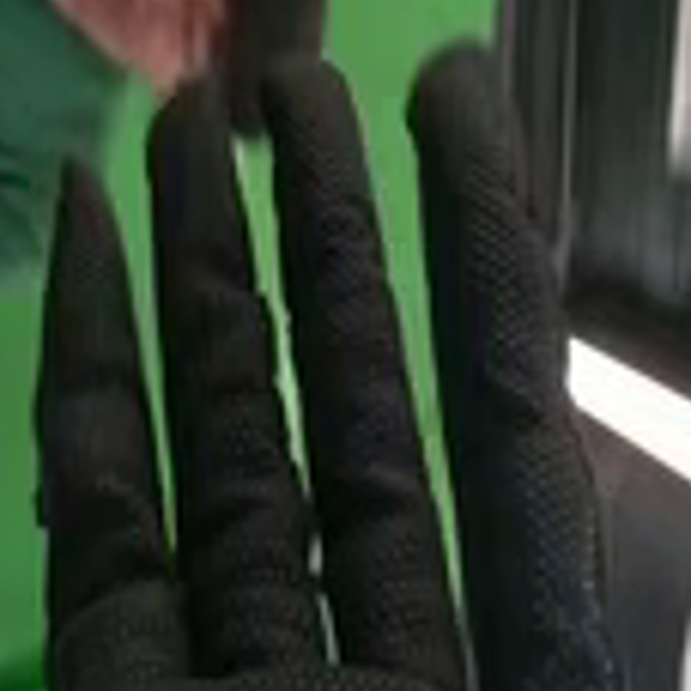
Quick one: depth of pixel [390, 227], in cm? Pixel [390, 227] sits about 127.8 centimetres away.
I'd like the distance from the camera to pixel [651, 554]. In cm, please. The camera is 192.8 centimetres from pixel [651, 554].
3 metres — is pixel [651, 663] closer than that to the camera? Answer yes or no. Yes.
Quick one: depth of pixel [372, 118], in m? 1.263 metres or so.
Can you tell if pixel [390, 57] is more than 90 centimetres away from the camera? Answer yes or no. Yes.
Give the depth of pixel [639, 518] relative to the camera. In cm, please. Depth: 195.4 centimetres.
